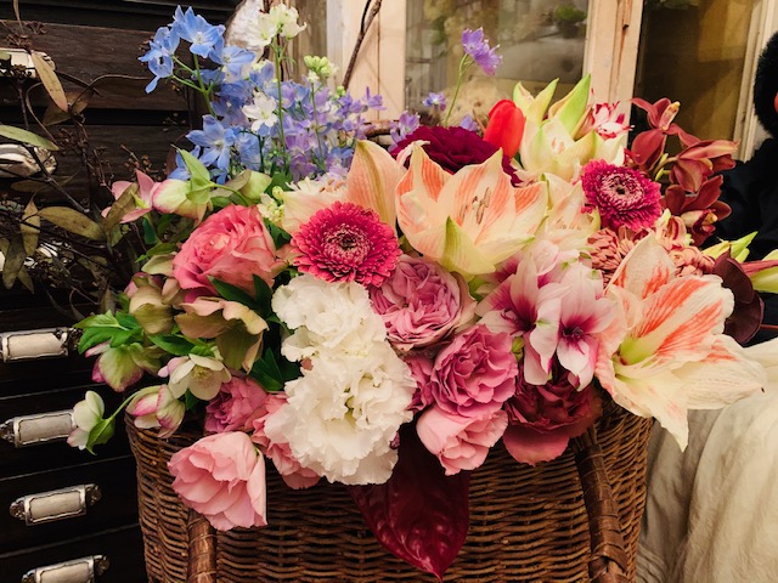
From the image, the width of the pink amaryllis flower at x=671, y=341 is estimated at 12.8 centimetres.
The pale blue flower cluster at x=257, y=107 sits 71.5 centimetres from the camera.
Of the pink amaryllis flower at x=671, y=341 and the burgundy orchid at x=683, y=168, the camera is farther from the burgundy orchid.
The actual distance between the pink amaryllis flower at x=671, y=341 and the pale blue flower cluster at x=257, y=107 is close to 36.4 centimetres.
